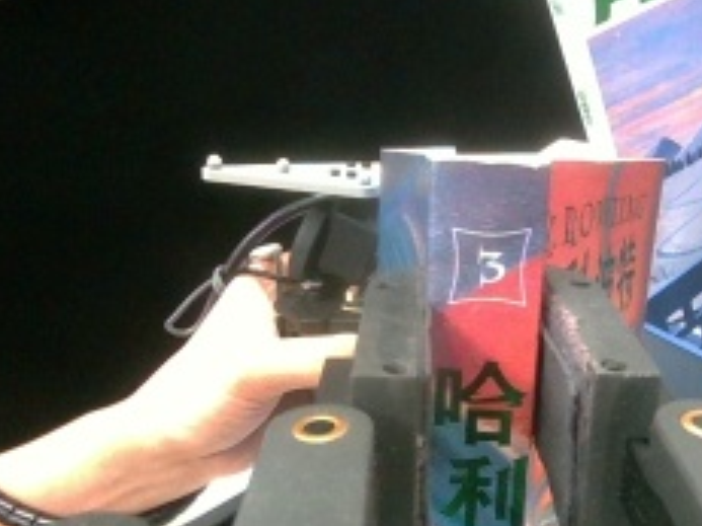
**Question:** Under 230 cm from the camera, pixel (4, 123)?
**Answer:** yep

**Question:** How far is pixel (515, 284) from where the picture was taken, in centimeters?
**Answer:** From the lens, pixel (515, 284) is about 8.8 cm away.

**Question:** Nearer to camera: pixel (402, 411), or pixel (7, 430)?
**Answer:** For pixel (402, 411) versus pixel (7, 430), closer to the camera is pixel (402, 411).

